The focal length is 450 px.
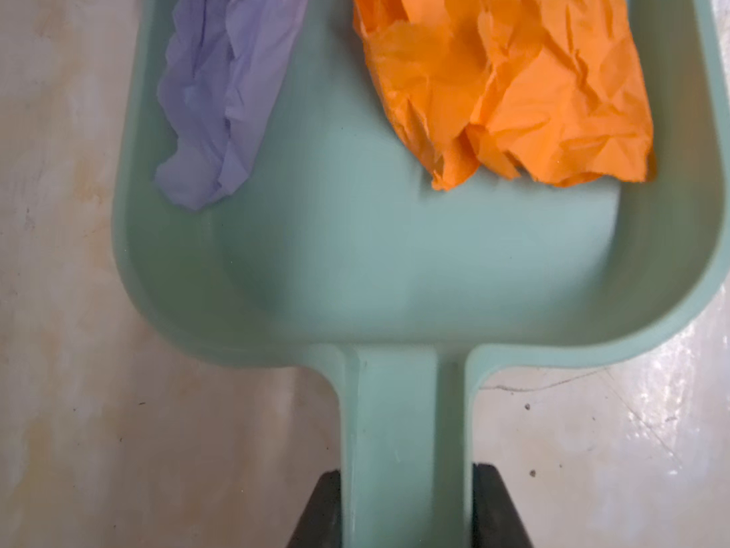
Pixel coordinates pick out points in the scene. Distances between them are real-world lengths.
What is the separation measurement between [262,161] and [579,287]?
0.311ft

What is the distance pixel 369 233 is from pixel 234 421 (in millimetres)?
73

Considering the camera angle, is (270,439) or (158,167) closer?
(158,167)

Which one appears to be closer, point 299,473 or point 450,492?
point 450,492

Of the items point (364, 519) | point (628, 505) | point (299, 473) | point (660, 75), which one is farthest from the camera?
point (299, 473)

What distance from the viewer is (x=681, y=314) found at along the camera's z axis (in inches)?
3.19

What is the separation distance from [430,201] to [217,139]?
59 millimetres

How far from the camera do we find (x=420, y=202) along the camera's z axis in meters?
0.12

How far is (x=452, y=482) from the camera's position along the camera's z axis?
0.08 m

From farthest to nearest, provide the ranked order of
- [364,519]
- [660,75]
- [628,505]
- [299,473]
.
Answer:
[299,473] → [628,505] → [660,75] → [364,519]

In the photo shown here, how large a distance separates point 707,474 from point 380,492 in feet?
0.32

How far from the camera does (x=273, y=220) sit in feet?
0.43

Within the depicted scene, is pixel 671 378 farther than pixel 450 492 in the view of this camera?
Yes

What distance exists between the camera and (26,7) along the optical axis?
161 millimetres

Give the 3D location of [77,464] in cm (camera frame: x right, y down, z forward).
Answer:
(-9.6, 5.9, 16.4)

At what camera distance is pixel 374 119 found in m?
0.13

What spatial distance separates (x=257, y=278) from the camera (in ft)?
0.43

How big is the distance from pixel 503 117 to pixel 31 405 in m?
0.18

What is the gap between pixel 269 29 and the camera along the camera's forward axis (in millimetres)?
105

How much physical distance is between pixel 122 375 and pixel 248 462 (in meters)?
0.05

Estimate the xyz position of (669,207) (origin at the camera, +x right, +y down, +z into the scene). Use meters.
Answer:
(0.071, -0.015, 0.099)

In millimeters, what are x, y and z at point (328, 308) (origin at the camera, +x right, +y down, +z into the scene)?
(-9, 8, 126)

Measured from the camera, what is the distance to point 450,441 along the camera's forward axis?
8.2 cm
